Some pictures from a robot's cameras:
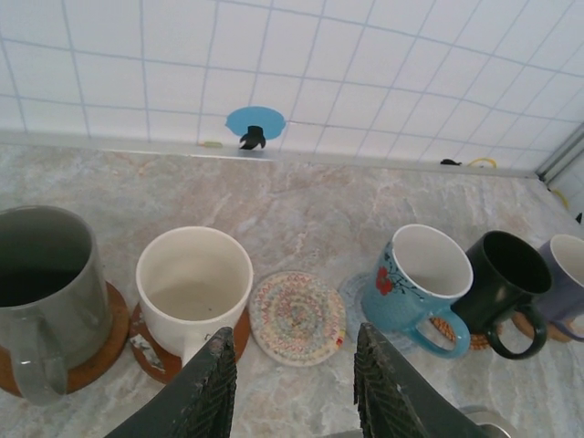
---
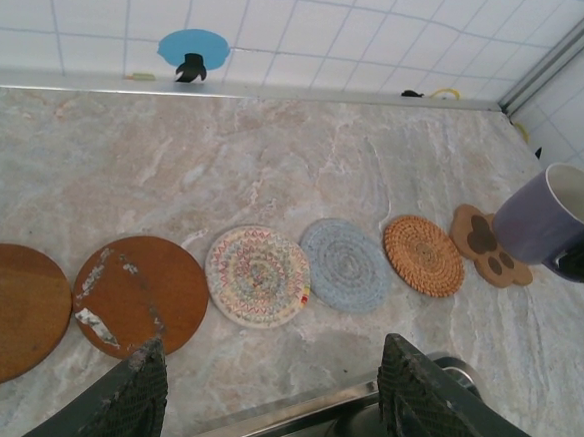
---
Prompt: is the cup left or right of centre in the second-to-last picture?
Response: Right.

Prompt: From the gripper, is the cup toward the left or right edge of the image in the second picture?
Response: Right.

